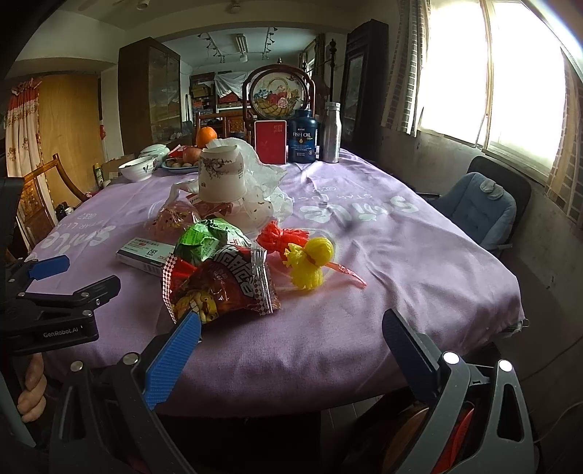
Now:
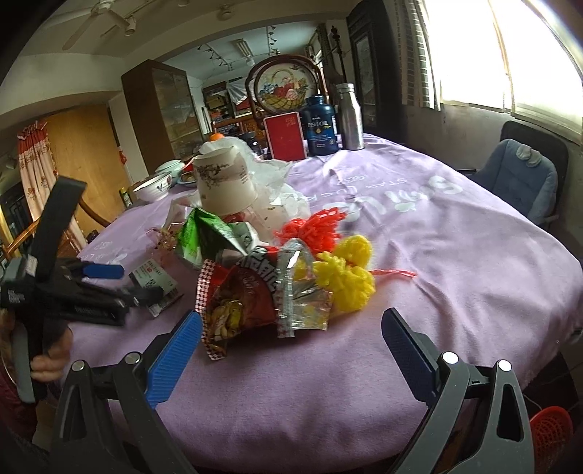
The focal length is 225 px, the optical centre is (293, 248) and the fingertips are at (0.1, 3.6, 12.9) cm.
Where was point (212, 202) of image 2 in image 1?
[210, 191]
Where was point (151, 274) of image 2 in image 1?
[147, 246]
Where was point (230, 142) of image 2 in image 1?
[234, 142]
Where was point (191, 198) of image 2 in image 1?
[190, 184]
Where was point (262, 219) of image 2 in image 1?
[250, 210]
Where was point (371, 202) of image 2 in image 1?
[339, 209]
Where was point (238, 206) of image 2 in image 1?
[231, 197]
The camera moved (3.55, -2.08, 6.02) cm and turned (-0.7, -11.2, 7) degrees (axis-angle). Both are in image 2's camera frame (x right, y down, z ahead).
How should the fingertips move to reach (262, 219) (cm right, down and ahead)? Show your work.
Same point in image 1: (250, 210)
Lens distortion: small
With the camera's turn undone = (250, 210) rotated by (0.7, 11.2, -7) degrees = (290, 211)
Shift in x = 290 − 262 = 28 px
Pixels from centre = 290 − 293 = -3 px
Depth = (focal length × move right − pixels from centre × move ahead) / shift = (225 × 3.55 − (-3) × 6.02) / 28 = (798.75 − (-18.06)) / 28 = 816.81 / 28 = 29.2 cm
Right of the camera = (x − centre x) × depth / focal length = (262 − 293) × 29.2 / 225 = -4.0 cm
Down from the camera = (y − centre y) × depth / focal length = (219 − 248) × 29.2 / 225 = -3.8 cm
From the fingertips = (right, down, depth) − fingertips = (-4.0, -3.8, 29.2) − (0.1, 3.6, 12.9) = (-4.1, -7.4, 16.3) cm
Would the fingertips close on that exact spot? no
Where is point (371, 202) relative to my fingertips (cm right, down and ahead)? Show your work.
Same point in image 1: (339, 209)
Lens distortion: too large to triangulate
Estimated depth ≈ 31.6 cm
Right of the camera ≈ 11.6 cm
Down from the camera ≈ -6.9 cm
From the fingertips = (right, down, depth) − fingertips = (11.6, -6.9, 31.6) − (0.1, 3.6, 12.9) = (11.5, -10.5, 18.7) cm
Would the fingertips close on that exact spot? no
